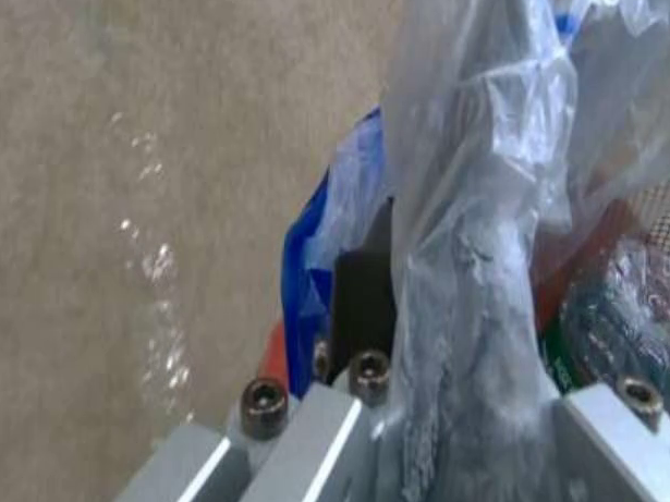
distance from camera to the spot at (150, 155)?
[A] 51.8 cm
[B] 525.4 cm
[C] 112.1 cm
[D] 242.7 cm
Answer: [A]
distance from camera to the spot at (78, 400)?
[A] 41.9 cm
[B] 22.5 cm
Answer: [A]
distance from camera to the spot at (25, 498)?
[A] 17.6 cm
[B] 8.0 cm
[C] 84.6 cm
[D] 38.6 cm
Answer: [D]
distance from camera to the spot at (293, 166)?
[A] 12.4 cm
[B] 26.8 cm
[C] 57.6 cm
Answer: [C]
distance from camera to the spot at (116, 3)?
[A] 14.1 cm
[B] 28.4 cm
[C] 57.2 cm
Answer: [C]
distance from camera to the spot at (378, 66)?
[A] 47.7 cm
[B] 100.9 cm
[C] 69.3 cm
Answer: [C]
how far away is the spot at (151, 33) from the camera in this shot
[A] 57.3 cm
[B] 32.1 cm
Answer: [A]
